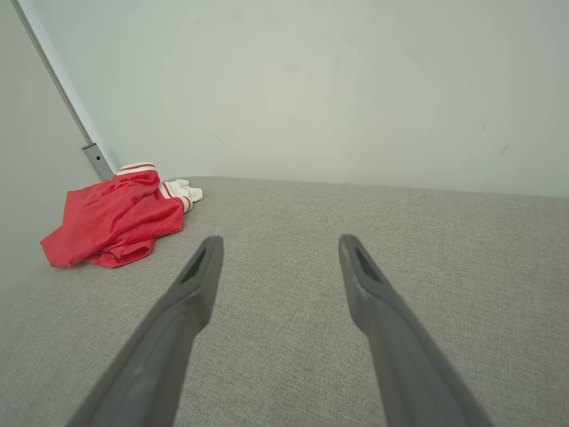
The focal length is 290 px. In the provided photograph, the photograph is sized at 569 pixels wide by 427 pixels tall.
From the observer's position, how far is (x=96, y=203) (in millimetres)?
399

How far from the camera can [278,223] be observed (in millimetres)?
342

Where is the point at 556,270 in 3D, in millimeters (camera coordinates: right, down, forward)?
(212, 45, 215)

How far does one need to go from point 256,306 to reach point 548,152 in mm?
462

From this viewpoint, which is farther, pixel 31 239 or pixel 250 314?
pixel 31 239

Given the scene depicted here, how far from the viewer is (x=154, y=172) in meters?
0.451

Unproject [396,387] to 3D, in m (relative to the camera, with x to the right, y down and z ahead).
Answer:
(0.024, 0.037, 0.062)

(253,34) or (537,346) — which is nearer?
(537,346)

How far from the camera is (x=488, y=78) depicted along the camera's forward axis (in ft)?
1.271

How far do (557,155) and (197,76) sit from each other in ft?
2.161

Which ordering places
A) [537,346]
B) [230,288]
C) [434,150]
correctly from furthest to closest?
1. [434,150]
2. [230,288]
3. [537,346]

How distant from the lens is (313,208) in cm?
35.8

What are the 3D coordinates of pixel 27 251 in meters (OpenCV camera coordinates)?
(-0.715, 0.105, 0.798)

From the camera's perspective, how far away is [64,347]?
10.35 inches

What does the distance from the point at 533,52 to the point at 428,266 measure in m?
0.336

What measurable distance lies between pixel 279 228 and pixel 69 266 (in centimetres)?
26.7

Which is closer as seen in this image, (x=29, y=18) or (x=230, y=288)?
(x=230, y=288)

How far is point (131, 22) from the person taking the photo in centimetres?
62.9

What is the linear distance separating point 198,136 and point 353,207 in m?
0.520

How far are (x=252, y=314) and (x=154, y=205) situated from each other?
23.1cm

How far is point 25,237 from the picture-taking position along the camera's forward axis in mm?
793

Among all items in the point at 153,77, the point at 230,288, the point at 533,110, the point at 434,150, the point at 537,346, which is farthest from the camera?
the point at 153,77

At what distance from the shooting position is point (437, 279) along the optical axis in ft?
0.751
